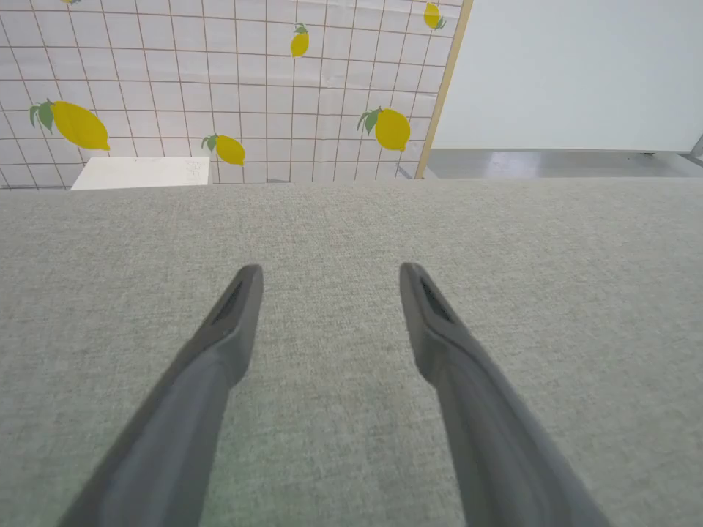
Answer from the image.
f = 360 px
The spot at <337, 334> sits 15.9 cm from the camera.
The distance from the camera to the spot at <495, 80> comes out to 94.2 cm.
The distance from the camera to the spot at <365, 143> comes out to 76.7 cm.
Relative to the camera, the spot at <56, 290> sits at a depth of 14.4 cm.
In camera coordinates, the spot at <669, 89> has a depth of 112.3 cm.
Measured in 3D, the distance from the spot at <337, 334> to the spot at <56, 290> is 12.5 cm.
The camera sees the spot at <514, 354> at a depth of 15.1 cm.
